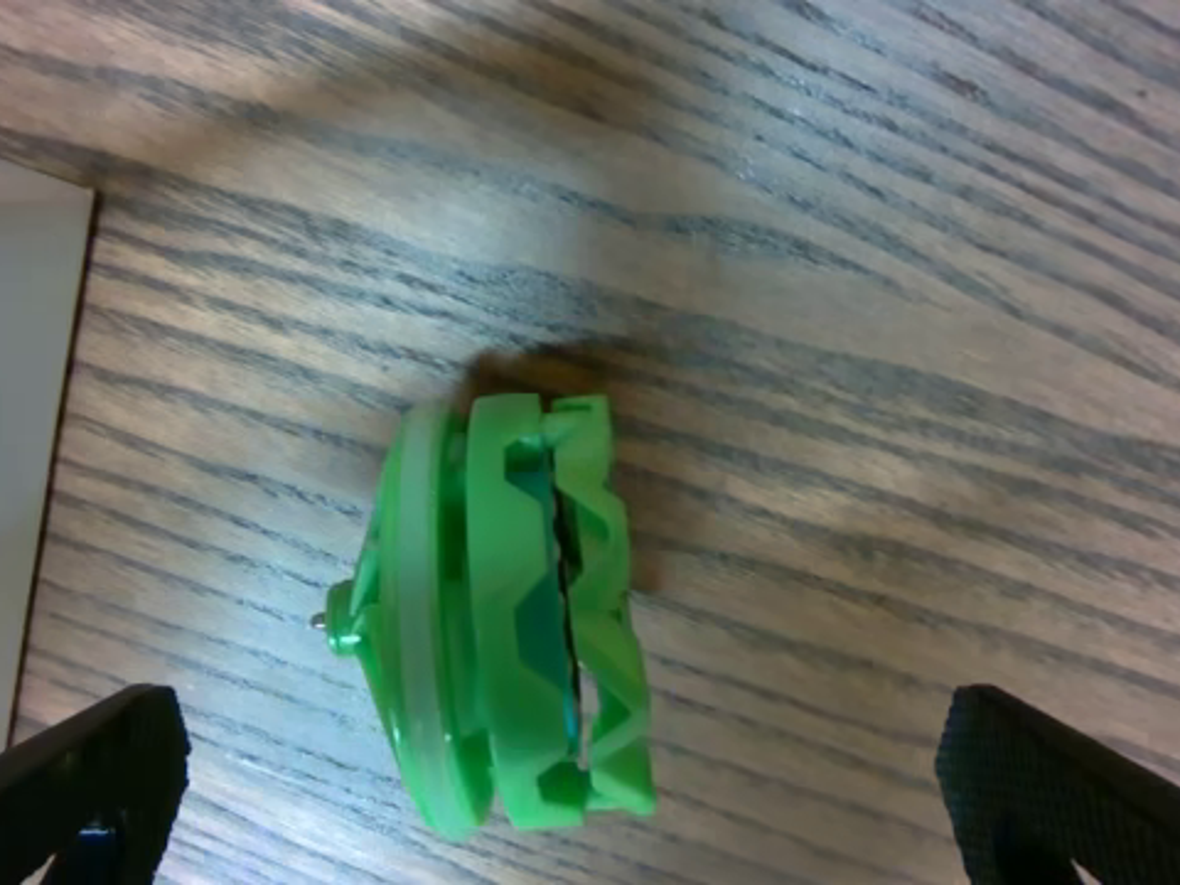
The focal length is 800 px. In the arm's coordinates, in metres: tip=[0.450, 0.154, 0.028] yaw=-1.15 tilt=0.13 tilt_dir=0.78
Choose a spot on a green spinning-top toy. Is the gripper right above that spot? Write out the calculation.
Green spinning-top toy: pixel (505, 613)
Going straight down, the gripper lands at: (548, 732)
Gap right in the picture ≈ -0.003 m
Gap up in the picture ≈ 0.024 m
Picture right, in the arm's axes = (cos(yaw), sin(yaw)) = (cos(-1.15), sin(-1.15)) = (0.408, -0.913)
Picture up, in the arm's axes = (-sin(yaw), cos(yaw)) = (0.913, 0.408)
Move = gap right × picture right + gap up × picture up = -0.003 × (0.408, -0.913) + 0.024 × (0.913, 0.408) = (0.021, 0.013) m
Target = tip + move = (0.450, 0.154) + (0.021, 0.013) = (0.471, 0.167) m
Distance to move = √(0.021² + 0.013²) = 0.025 m
Lined up (within 0.02 m)? 0.025 ≥ 0.02, so no
